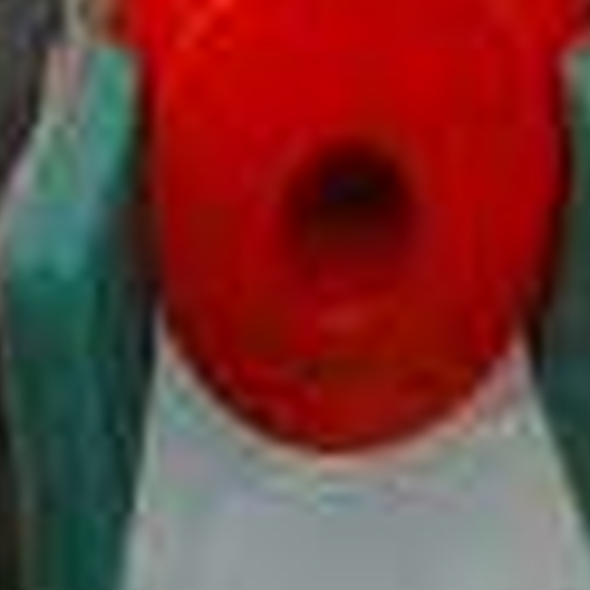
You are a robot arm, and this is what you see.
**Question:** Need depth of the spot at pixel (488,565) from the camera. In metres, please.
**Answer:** 0.272 metres

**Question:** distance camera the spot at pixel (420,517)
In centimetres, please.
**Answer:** 26.4 centimetres

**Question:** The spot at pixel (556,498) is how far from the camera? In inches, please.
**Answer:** 10.6 inches

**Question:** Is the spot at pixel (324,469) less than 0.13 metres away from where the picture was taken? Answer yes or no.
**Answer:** no

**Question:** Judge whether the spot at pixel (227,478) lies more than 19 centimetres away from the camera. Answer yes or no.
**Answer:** yes

